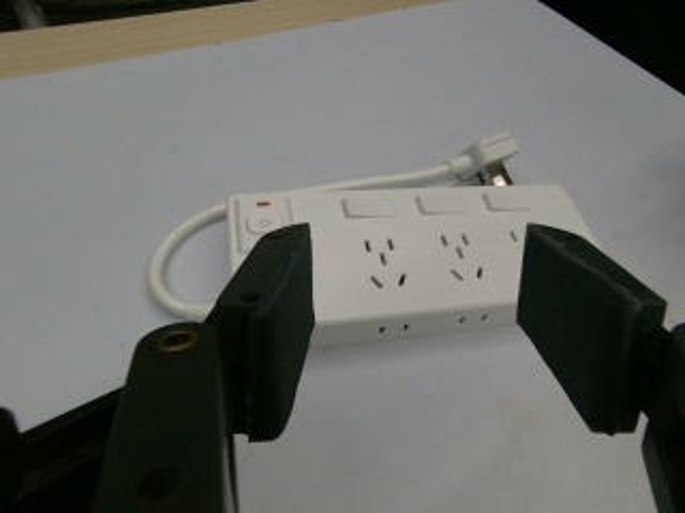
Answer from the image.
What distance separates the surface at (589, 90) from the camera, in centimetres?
42.3cm

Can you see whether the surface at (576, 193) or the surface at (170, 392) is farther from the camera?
the surface at (576, 193)

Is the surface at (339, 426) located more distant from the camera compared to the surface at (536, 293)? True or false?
true

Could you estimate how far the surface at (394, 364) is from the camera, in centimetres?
23.3cm

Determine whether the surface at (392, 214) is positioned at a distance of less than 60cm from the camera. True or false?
true

